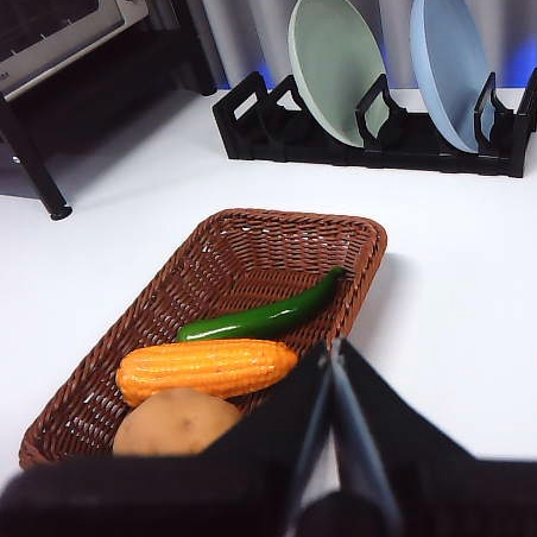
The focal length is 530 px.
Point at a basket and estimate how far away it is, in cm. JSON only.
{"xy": [228, 271], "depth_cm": 54.0}
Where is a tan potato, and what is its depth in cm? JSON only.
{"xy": [177, 424], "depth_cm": 34.7}
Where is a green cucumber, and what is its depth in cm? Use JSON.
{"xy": [260, 316], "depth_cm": 45.1}
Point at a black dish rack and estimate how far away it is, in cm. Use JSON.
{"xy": [383, 132], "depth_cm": 69.9}
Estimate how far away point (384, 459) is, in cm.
7.8
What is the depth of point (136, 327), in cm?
45.1
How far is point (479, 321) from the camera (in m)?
0.464
